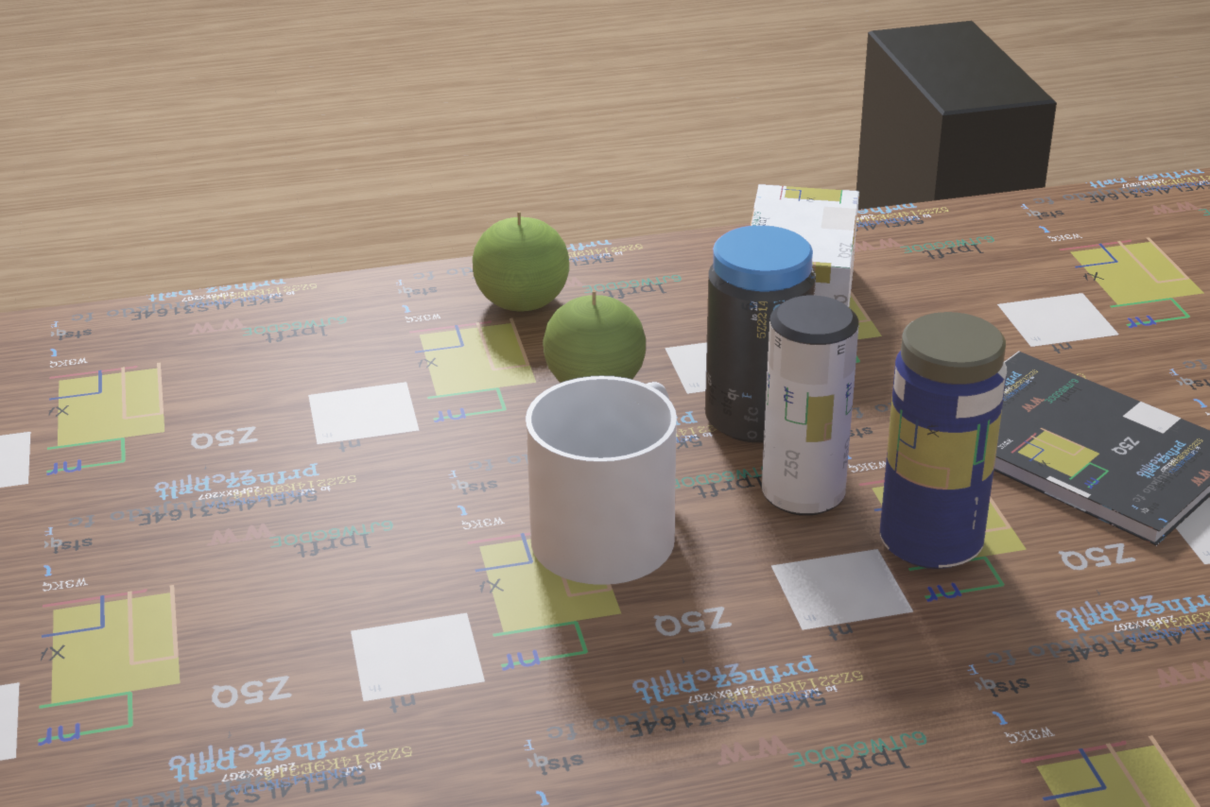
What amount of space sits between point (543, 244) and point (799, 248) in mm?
231

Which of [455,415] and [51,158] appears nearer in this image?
[455,415]

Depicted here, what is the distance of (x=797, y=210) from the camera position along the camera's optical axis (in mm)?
1360

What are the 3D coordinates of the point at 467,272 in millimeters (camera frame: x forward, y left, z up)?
(1422, 106, 100)

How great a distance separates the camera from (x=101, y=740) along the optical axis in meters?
1.004

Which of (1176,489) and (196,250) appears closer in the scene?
(1176,489)

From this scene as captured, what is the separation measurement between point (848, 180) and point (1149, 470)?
2.012m

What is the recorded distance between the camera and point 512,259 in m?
1.330

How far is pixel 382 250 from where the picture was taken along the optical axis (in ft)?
9.710

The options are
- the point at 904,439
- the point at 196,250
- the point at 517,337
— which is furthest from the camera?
the point at 196,250

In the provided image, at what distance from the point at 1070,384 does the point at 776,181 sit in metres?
1.918

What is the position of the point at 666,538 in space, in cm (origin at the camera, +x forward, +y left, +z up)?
(111.9, -3.7, -8.1)

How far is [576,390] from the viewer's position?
1.131 meters

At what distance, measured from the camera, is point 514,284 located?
133.4 cm

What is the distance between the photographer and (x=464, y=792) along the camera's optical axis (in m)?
0.969

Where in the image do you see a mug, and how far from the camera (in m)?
(602,497), 1.073 m

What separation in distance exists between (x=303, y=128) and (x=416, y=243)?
0.493 metres

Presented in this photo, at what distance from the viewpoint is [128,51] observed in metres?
3.633
